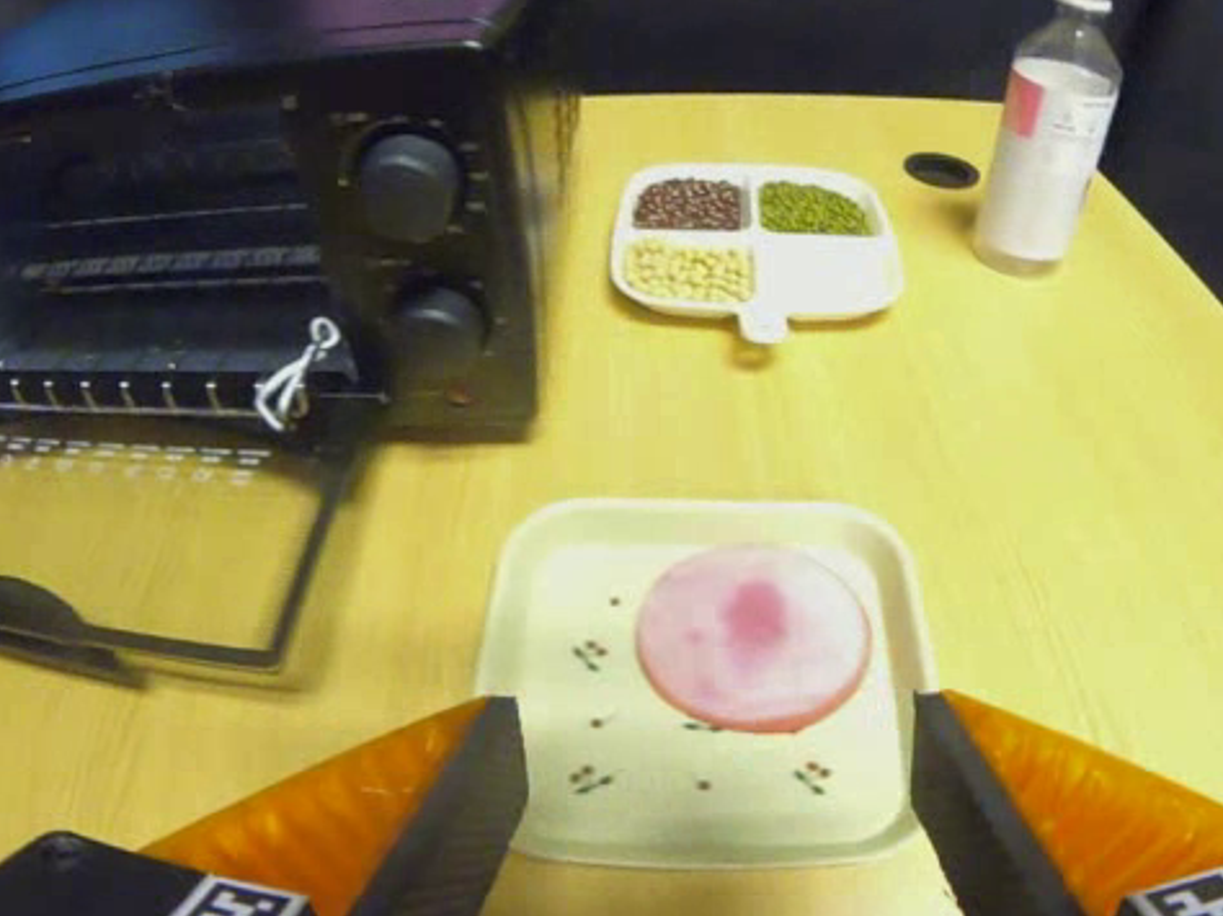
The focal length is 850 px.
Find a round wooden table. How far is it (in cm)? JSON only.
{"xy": [1159, 496], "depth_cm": 32.8}
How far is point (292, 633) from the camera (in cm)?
25.8
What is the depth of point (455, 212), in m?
0.262
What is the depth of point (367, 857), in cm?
8.4
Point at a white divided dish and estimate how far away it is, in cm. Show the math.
Pixel: (754, 243)
Endpoints: (610, 254), (899, 254)
Span in the image = 899 − 610 = 289 px
True span ≈ 15.6 cm
Distance from the camera = focal length × true span / span in the image = 850 × 15.6 / 289 = 45.9 cm
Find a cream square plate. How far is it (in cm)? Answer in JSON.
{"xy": [708, 814], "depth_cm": 22.4}
